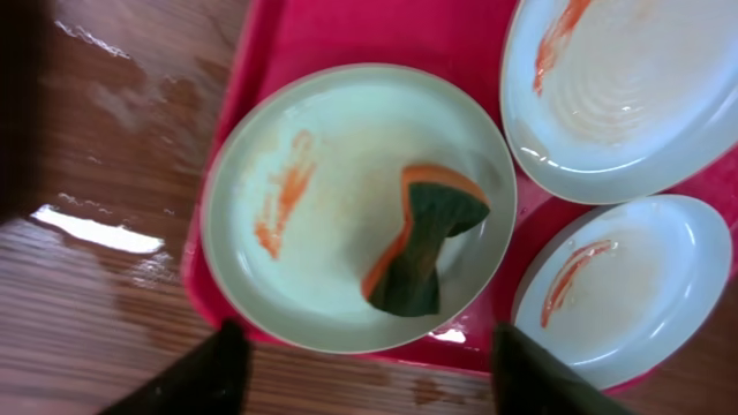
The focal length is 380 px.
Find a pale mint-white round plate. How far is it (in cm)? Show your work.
Position in the image: (303, 220)
Edges: (204, 208), (514, 208)
Size in pixels = 514 - 204 = 310 px
Actual size ≈ 18.3 cm
Depth = focal length * actual size / size in pixels = 380 * 18.3 / 310 = 22.4 cm
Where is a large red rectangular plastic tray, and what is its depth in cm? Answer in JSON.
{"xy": [439, 36], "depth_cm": 20.4}
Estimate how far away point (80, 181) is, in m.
0.201
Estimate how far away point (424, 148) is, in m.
0.227
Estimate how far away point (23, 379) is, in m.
0.244
